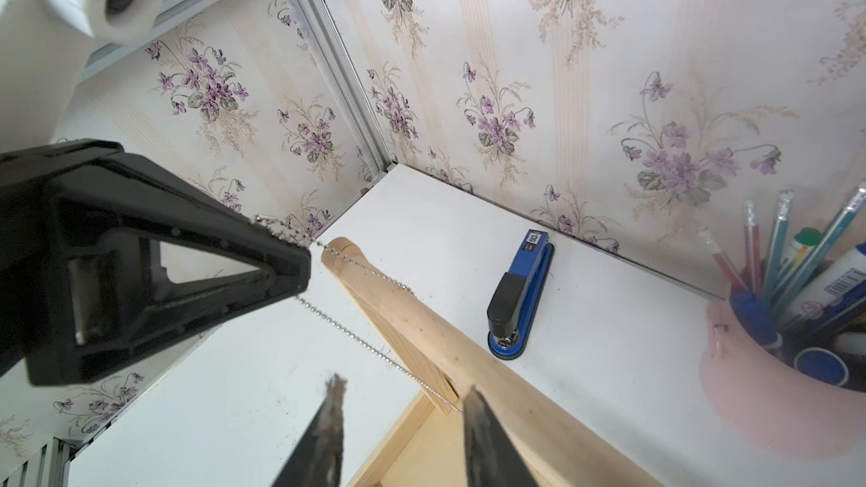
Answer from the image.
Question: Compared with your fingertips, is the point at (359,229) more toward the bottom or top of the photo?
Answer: top

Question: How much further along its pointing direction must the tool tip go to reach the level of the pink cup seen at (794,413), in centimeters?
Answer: around 8.8 centimeters

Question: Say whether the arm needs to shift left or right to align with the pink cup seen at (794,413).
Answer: right

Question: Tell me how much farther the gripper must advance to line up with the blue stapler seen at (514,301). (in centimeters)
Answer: around 22.6 centimeters

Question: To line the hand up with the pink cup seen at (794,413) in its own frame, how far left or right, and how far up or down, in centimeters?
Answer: right: 26.1 centimeters / down: 12.3 centimeters

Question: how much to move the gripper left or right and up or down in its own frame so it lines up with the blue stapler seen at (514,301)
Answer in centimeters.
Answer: right: 12.2 centimeters / down: 15.3 centimeters

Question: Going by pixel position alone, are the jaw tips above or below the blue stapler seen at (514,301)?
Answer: below

